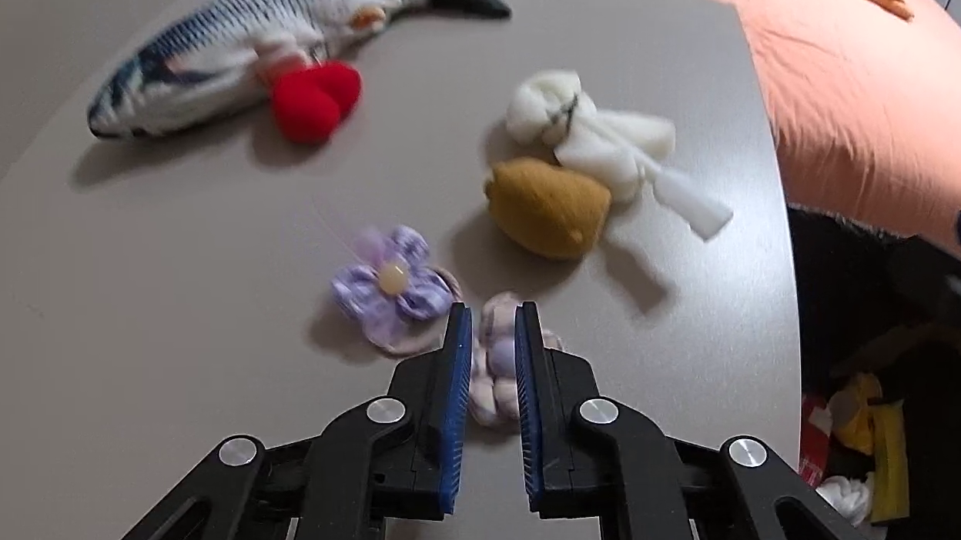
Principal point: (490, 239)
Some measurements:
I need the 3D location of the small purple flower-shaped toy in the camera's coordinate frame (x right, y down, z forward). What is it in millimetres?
-37, 26, 157

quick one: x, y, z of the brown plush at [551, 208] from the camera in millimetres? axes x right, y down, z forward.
19, -2, 161

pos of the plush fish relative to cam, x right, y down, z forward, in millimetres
-144, -74, 199

